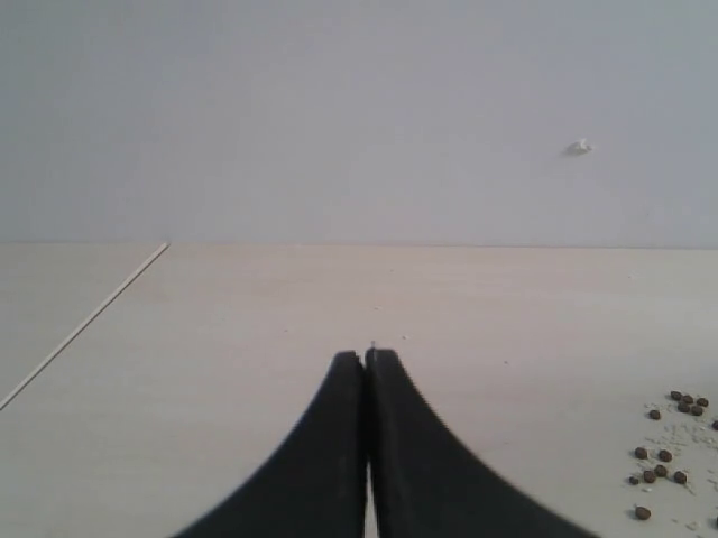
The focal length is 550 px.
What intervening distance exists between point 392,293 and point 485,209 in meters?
0.166

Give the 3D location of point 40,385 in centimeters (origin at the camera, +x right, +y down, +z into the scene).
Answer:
(-27.8, 12.4, 49.1)

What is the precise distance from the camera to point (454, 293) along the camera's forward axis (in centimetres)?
59.7

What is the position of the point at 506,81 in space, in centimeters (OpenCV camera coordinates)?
(16.0, -17.4, 59.3)

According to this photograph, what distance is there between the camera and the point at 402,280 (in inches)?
24.84

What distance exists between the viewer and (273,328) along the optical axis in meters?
0.553

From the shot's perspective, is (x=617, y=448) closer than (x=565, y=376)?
Yes

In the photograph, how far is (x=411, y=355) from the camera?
498 millimetres

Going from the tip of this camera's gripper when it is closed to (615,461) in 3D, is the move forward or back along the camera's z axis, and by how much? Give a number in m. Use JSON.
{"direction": "forward", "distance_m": 0.256}

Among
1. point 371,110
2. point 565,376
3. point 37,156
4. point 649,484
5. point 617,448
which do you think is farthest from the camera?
point 37,156

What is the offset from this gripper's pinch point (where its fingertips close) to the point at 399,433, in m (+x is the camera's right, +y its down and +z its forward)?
(0.005, -0.004, -0.037)

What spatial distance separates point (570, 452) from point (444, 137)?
0.368 m

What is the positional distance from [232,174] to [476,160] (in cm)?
30.0

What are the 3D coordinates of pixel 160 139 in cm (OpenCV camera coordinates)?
(-24.3, -13.0, 68.7)

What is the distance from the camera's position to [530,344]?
0.503 meters

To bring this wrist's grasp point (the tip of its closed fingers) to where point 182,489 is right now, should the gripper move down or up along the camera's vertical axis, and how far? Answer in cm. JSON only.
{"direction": "down", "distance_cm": 13.4}

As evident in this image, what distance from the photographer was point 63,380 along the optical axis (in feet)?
1.622

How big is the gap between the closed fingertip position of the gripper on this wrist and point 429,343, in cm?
40.3

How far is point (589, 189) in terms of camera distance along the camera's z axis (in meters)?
0.640

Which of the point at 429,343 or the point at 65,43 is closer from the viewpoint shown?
the point at 429,343

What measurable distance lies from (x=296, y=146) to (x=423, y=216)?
0.586 feet

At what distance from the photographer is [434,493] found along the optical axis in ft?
0.218

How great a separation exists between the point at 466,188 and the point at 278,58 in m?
0.263

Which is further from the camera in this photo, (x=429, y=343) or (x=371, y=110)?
(x=371, y=110)

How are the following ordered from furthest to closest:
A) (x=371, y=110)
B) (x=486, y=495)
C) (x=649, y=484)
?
(x=371, y=110), (x=649, y=484), (x=486, y=495)

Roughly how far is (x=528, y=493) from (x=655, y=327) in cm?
24.5

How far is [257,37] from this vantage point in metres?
0.606
